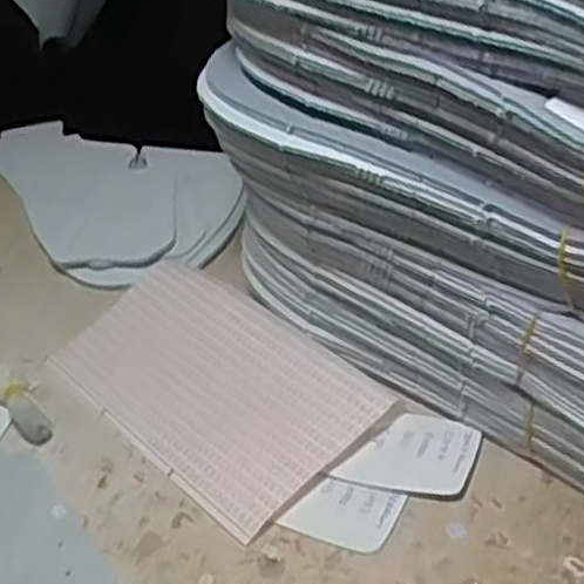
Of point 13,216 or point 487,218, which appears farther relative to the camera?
point 13,216

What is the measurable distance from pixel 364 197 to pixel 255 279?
0.166 metres

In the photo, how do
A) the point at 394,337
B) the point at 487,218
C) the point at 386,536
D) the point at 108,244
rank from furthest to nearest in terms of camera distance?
the point at 108,244, the point at 394,337, the point at 386,536, the point at 487,218

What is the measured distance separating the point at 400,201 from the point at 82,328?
27.1 centimetres

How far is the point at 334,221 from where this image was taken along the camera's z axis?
17.92 inches

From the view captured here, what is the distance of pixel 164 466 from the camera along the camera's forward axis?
48.7 centimetres

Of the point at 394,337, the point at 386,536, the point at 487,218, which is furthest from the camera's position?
the point at 394,337

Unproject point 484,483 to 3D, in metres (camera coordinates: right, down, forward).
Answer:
(0.096, 0.096, 0.444)

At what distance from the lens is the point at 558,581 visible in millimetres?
398

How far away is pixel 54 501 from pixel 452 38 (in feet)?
0.889

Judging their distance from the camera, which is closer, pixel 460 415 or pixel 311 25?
pixel 311 25

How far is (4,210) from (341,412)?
14.17 inches

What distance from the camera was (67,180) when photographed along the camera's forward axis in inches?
29.12

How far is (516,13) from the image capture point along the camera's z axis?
0.997 feet

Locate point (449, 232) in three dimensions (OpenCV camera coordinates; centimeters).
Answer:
(7.0, -2.6, 39.5)

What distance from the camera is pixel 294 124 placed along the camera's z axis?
429mm

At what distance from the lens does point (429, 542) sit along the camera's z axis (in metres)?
0.426

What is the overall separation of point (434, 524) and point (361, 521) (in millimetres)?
35

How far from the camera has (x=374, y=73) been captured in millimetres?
377

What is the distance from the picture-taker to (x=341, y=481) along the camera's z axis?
45.7 centimetres

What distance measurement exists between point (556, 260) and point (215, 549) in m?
0.216

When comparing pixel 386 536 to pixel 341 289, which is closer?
pixel 386 536

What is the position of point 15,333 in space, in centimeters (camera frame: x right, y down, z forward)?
(-18.1, 2.7, 59.8)
